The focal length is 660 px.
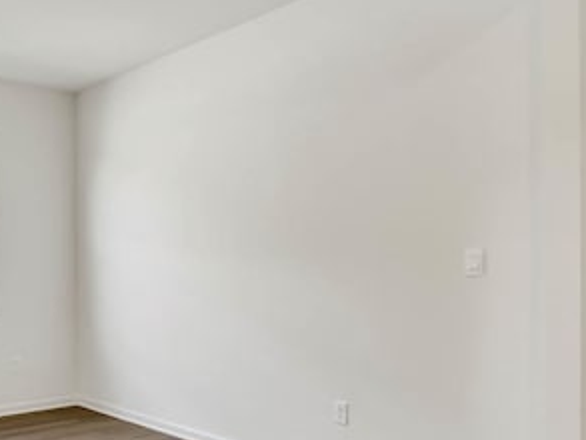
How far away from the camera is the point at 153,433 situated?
4.56m

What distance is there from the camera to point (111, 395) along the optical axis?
16.8 feet

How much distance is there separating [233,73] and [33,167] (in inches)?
81.1

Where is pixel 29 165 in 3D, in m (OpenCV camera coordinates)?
(-2.17, -0.46, 5.24)

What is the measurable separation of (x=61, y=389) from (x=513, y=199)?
3973 millimetres

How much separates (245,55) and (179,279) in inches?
62.0

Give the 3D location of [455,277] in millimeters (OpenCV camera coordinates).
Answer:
(728, 272, 3239)

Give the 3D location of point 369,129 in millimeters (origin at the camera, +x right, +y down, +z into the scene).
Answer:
(369, -460, 3588)

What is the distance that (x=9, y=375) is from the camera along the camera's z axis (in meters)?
4.99

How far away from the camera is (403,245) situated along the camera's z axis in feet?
11.3

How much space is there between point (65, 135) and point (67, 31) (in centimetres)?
152

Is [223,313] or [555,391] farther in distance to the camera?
[223,313]

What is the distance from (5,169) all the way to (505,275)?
12.6 feet

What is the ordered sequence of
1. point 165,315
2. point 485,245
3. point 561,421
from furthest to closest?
point 165,315
point 485,245
point 561,421

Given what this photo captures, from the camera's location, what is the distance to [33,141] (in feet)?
17.3

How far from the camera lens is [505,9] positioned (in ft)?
10.2

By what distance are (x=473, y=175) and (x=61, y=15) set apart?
98.7 inches

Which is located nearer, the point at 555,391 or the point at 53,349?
the point at 555,391

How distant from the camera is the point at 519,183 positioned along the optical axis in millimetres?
3050

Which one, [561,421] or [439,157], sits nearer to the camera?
[561,421]

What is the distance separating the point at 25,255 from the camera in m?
5.17

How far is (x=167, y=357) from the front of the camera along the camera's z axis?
467 centimetres

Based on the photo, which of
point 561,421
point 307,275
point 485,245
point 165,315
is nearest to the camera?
point 561,421
